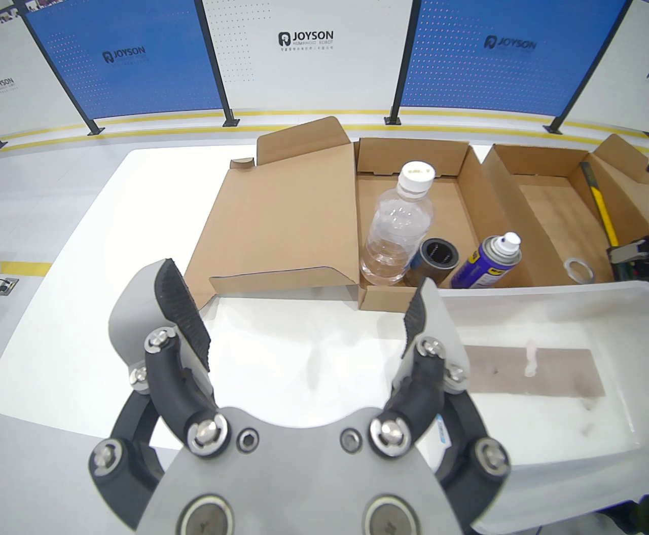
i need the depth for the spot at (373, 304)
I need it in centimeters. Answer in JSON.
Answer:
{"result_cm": 32.4}
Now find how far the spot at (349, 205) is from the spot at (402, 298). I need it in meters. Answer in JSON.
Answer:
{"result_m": 0.159}
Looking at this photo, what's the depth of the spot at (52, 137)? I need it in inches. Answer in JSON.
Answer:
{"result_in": 92.3}
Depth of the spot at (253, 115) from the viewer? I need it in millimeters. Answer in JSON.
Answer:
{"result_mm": 2222}
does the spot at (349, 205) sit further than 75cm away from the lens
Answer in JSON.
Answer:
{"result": false}
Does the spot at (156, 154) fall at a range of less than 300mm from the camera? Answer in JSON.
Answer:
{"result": false}
